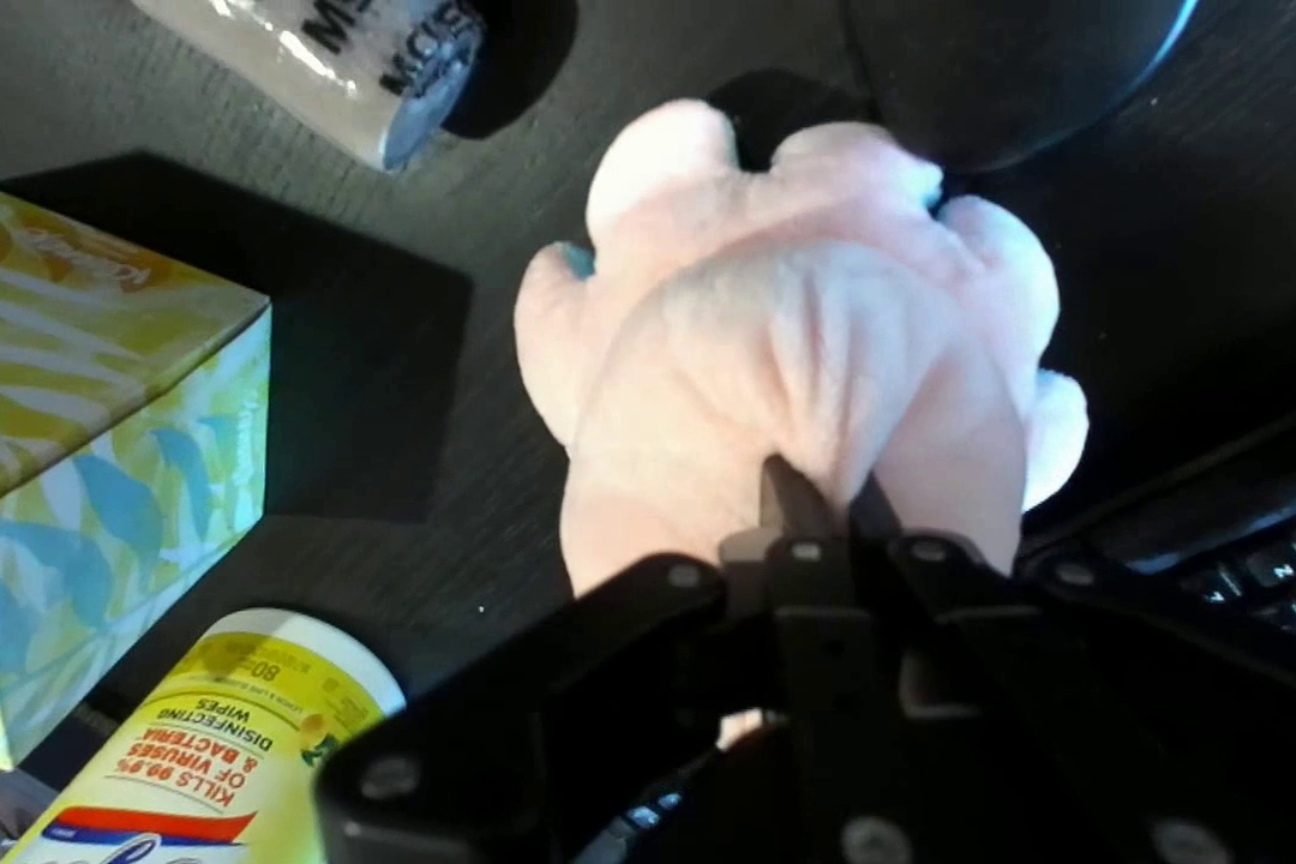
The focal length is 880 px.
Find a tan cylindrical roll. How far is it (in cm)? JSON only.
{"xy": [357, 61], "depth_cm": 21.0}
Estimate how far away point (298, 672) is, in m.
0.379
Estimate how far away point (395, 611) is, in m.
0.391
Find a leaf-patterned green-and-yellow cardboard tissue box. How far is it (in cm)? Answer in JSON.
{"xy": [79, 352], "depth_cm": 26.0}
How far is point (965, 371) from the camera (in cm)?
16.8
